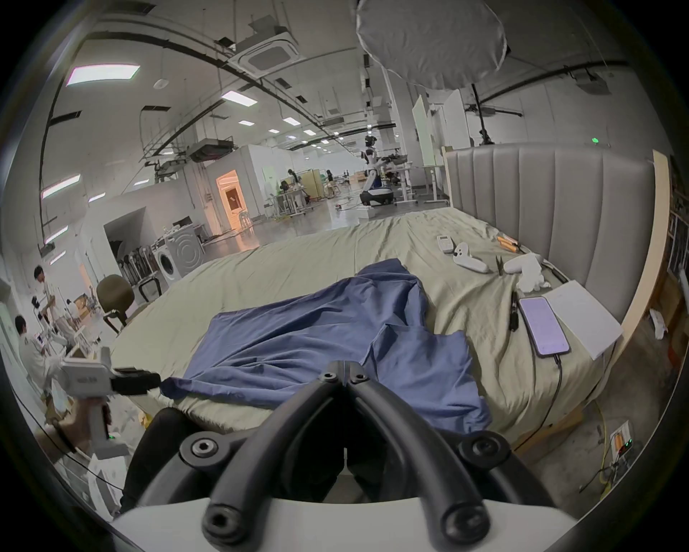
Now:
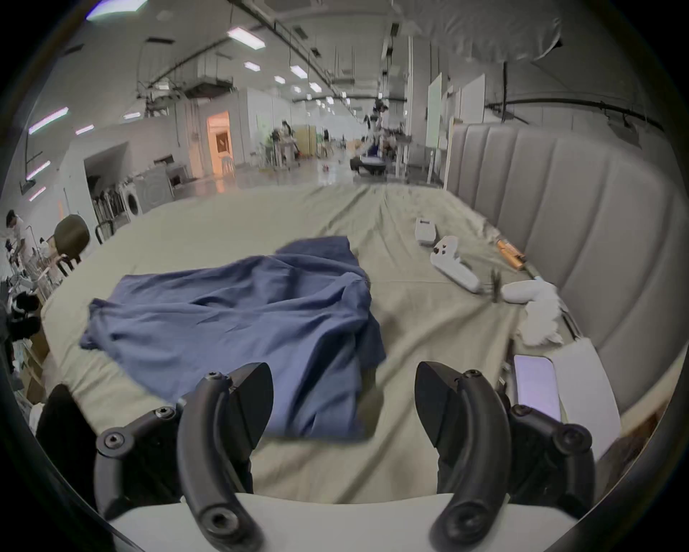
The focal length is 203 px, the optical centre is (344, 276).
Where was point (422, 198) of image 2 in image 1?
[436, 219]
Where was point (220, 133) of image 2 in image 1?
[229, 190]
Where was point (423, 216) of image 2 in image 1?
[441, 233]
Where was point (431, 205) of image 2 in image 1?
[444, 223]
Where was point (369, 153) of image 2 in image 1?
[375, 185]
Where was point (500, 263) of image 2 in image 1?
[501, 251]
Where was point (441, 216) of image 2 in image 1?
[453, 230]
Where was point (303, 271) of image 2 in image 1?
[378, 281]
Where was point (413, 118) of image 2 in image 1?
[406, 141]
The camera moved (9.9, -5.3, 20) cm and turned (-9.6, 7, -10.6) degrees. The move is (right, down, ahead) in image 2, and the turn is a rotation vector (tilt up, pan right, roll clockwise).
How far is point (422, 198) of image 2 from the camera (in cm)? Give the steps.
Match in image 1: (436, 219)
Lens distortion: too large to triangulate
Depth by eye ~ 75.1 cm
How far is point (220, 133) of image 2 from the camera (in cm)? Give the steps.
Match in image 1: (229, 190)
Lens distortion: too large to triangulate
Depth by eye ~ 505.3 cm
